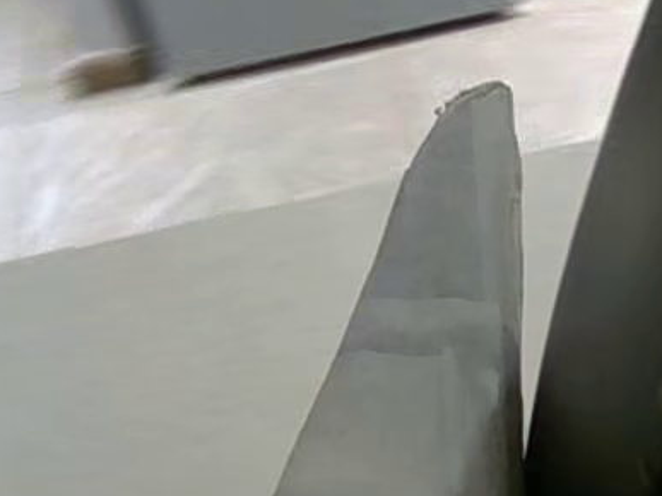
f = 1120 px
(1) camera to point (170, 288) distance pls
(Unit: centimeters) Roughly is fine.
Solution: About 54 centimeters.
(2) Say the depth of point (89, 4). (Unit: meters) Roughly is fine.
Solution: About 1.63 meters.
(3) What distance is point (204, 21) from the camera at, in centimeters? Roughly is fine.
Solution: About 168 centimeters.
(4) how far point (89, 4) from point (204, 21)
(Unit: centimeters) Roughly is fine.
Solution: About 16 centimeters.
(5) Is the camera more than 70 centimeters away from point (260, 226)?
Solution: No.
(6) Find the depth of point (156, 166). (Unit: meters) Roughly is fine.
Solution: About 1.78 meters.
